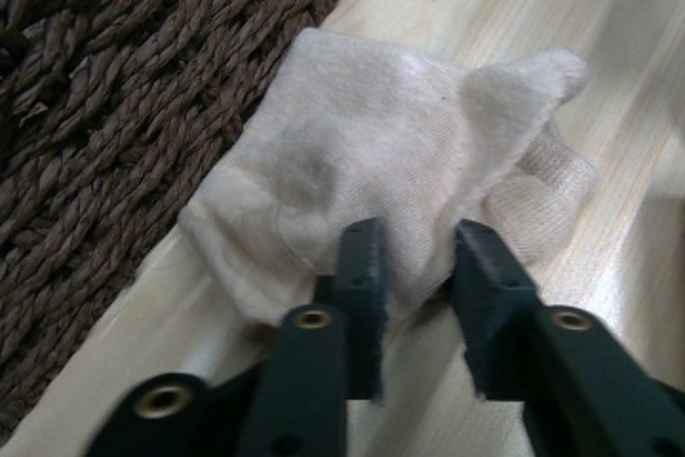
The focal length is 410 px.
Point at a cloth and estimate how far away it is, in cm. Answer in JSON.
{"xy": [410, 139], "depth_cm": 9.6}
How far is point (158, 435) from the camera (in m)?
0.049
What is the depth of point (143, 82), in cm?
9.7
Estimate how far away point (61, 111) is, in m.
0.084
